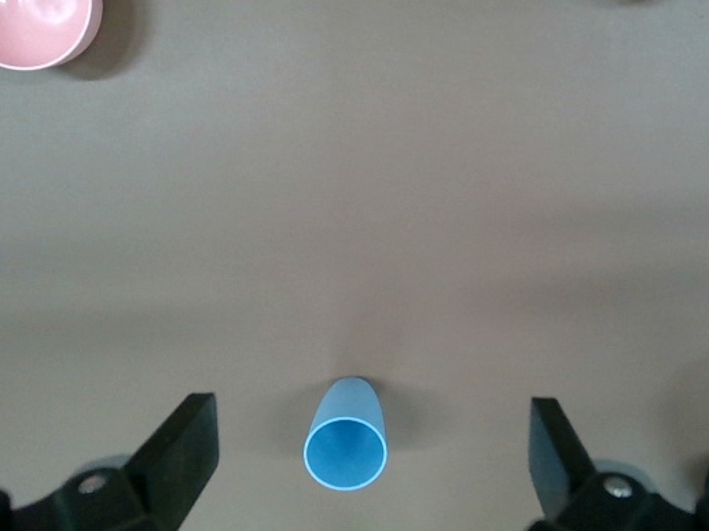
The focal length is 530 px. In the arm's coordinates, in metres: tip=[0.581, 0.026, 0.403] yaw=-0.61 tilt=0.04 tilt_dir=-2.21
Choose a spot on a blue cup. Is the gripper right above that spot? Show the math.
Blue cup: at (346, 443)
Where the gripper would land: (399, 211)
Offset right in the image ≈ -0.059 m
Offset up in the image ≈ -0.245 m
Image right, in the arm's axes = (cos(yaw), sin(yaw)) = (cos(-0.61), sin(-0.61)) = (0.820, -0.573)
Image up, in the arm's axes = (-sin(yaw), cos(yaw)) = (0.573, 0.820)
Move = offset right * image right + offset up * image up = -0.059 * (0.820, -0.573) + (-0.245) * (0.573, 0.820) = (-0.189, -0.167) m
New position = tip + move = (0.581, 0.026) + (-0.189, -0.167) = (0.392, -0.141) m
Length of the move = sqrt((-0.189)^2 + (-0.167)^2) = 0.252 m
Lined up (within 0.02 m)? 0.252 >= 0.02, so no
